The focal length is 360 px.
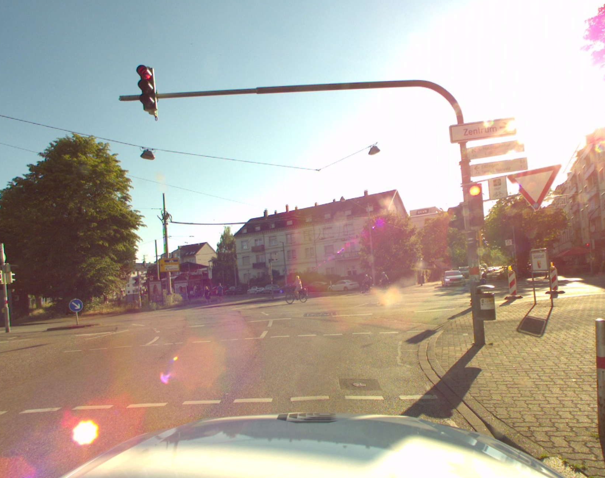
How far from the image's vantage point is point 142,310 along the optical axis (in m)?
30.5

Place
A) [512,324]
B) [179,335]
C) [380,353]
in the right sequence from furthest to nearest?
[179,335]
[512,324]
[380,353]

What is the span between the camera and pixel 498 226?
40.4 metres

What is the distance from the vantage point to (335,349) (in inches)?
280

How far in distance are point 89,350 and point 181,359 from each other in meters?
3.95

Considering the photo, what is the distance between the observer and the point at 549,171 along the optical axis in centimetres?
644

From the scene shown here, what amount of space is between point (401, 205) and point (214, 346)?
7031 cm

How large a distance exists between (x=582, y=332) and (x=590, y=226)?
55.4 metres

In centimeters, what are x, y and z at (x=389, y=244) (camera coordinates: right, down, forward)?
(1163, 90, 4779)

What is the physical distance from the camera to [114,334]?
12265 mm

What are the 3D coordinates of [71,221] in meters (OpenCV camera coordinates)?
(-22.22, -1.54, 34.63)

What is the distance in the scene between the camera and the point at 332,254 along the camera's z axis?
70.4 meters

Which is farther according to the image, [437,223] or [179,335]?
[437,223]

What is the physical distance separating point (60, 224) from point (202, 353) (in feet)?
97.0

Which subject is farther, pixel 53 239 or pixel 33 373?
pixel 53 239

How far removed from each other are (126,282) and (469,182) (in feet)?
109

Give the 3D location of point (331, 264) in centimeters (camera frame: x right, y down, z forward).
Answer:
(578, 510, 7010)

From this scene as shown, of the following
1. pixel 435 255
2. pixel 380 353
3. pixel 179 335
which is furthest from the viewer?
pixel 435 255

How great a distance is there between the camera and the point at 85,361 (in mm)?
7654

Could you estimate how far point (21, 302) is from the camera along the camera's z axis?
30665 mm

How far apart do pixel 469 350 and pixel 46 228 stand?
105ft

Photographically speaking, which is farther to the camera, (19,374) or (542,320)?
(542,320)

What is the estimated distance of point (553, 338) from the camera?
656cm
